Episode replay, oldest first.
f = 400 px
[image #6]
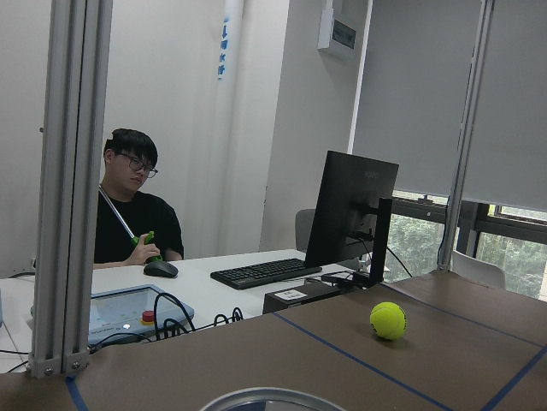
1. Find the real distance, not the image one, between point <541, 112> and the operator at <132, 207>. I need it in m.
2.23 m
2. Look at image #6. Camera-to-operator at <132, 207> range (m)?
1.55 m
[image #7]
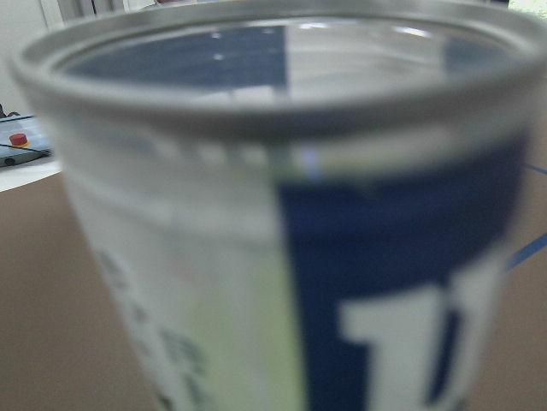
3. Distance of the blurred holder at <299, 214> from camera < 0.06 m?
No
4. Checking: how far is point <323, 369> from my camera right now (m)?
0.14 m
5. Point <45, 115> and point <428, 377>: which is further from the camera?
Point <45, 115>
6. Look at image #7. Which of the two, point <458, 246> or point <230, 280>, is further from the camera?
Point <458, 246>
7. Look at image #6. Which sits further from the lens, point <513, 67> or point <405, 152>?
Point <405, 152>
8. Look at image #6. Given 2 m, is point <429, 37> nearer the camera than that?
No
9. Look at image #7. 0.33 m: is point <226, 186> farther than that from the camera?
No
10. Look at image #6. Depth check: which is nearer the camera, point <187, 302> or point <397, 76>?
Point <187, 302>
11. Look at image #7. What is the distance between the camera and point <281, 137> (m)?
0.16 m
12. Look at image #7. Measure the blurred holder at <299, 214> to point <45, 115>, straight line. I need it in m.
0.17 m
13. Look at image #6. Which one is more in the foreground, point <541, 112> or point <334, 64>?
Point <541, 112>
